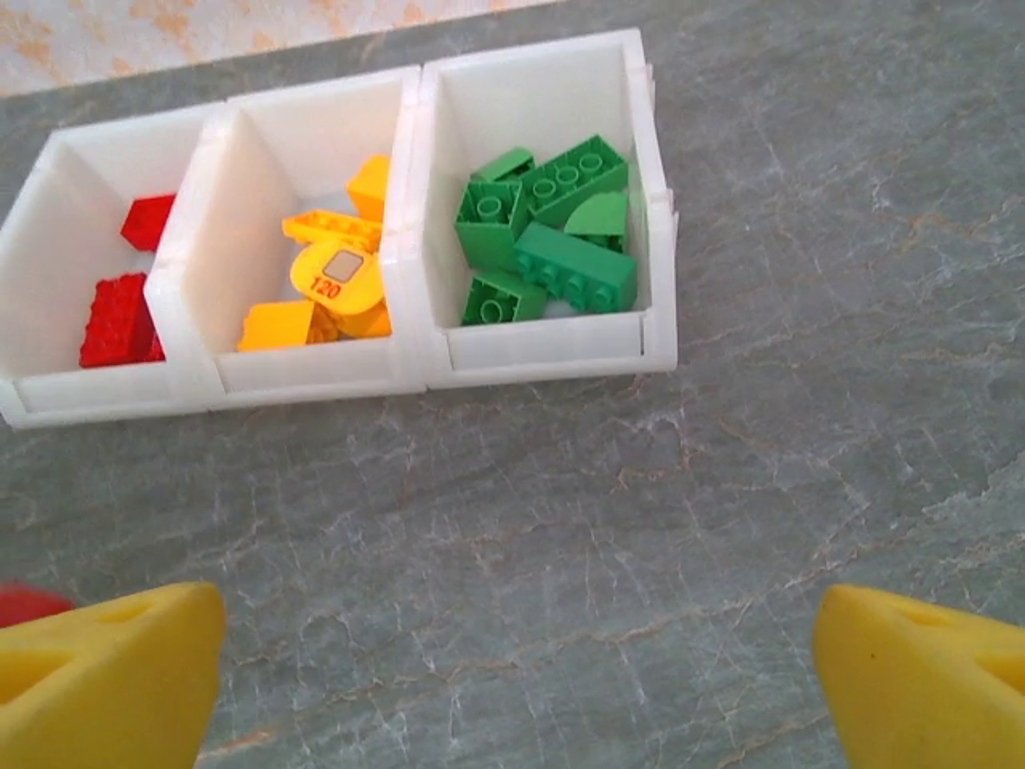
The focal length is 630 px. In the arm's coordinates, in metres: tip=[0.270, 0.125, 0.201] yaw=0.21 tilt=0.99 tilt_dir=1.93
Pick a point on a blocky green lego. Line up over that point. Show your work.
Blocky green lego: pixel (582, 273)
Going straight down, the gripper lands at: (619, 693)
Gap right in the picture ~ -0.001 m
Gap up in the picture ~ 0.188 m
Picture right, in the arm's axes = (cos(yaw), sin(yaw)) = (cos(0.21), sin(0.21)) = (0.978, 0.208)
Picture up, in the arm's axes = (-sin(yaw), cos(yaw)) = (-0.208, 0.978)
Move = gap right * picture right + gap up * picture up = -0.001 * (0.978, 0.208) + 0.188 * (-0.208, 0.978) = (-0.040, 0.184) m
Target = tip + move = (0.270, 0.125) + (-0.040, 0.184) = (0.230, 0.309) m
Length of the move = sqrt((-0.040)**2 + 0.184**2) = 0.188 m
Already lined up (within 0.02 m)? 0.188 >= 0.02, so no
